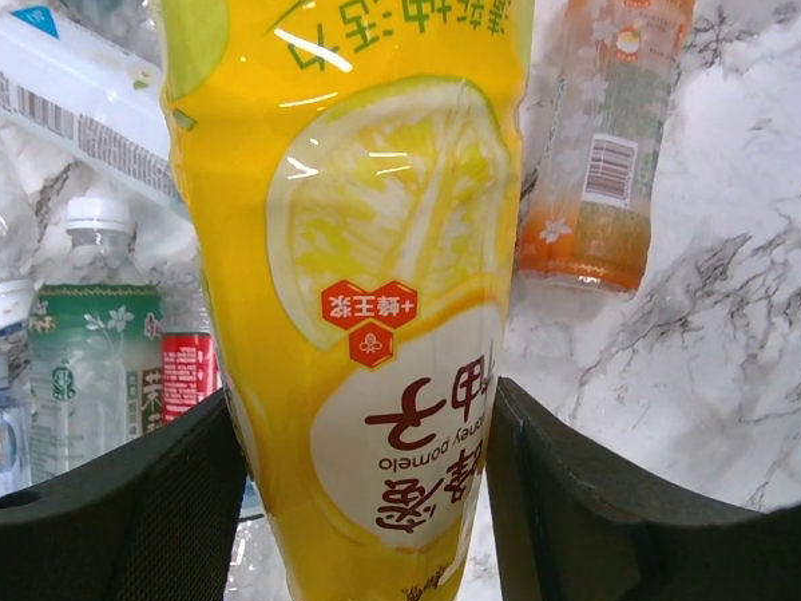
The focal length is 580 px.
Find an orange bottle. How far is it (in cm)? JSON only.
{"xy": [586, 222], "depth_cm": 27.8}
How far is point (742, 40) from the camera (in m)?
0.347
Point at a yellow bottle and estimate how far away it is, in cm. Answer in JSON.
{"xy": [342, 89], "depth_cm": 7.6}
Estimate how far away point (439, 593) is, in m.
0.135
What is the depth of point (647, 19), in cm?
28.2
